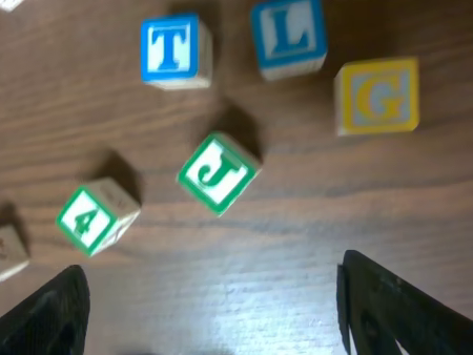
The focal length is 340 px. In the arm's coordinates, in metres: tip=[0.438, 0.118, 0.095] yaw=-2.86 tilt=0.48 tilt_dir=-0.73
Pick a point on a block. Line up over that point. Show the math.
Block: pixel (286, 18)
Where the gripper would land: (253, 221)
Offset right in the image: about 0.018 m
Offset up in the image: about 0.099 m
Image right, in the arm's axes = (cos(yaw), sin(yaw)) = (cos(-2.86), sin(-2.86)) = (-0.961, -0.278)
Image up, in the arm's axes = (-sin(yaw), cos(yaw)) = (0.278, -0.961)
Move = offset right * image right + offset up * image up = 0.018 * (-0.961, -0.278) + 0.099 * (0.278, -0.961) = (0.010, -0.100) m
New position = tip + move = (0.438, 0.118) + (0.010, -0.100) = (0.448, 0.018) m
Length of the move = sqrt(0.010^2 + (-0.100)^2) = 0.100 m
Lined up before moving (within 0.02 m)? 0.100 >= 0.02, so no
